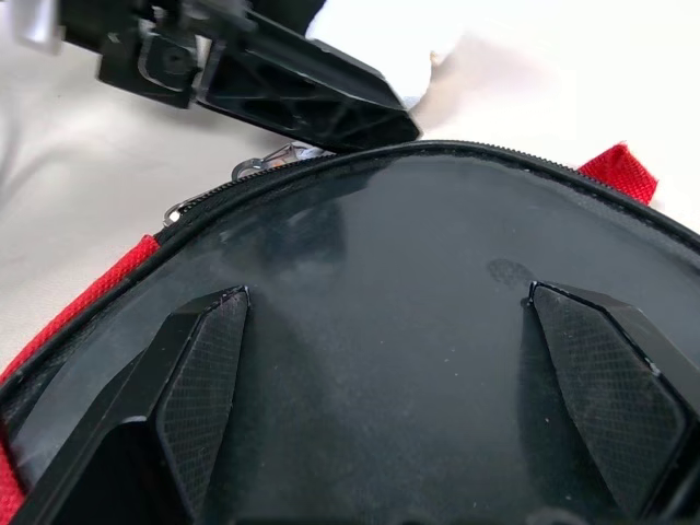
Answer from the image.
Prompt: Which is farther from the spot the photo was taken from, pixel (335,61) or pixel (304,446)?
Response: Pixel (335,61)

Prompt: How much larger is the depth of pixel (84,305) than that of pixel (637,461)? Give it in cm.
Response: 3.6 cm

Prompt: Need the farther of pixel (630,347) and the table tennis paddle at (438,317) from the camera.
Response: The table tennis paddle at (438,317)

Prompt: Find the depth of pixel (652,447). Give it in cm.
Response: 6.2 cm

